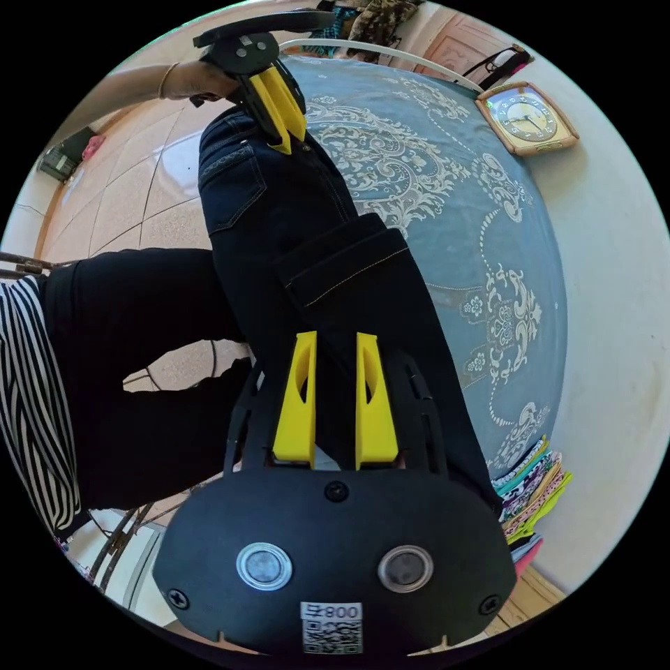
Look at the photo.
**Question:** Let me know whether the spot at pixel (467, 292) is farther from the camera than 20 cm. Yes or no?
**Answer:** Yes

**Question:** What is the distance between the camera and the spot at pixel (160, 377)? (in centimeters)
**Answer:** 76.4

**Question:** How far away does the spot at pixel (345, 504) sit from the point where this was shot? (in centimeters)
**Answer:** 4.1

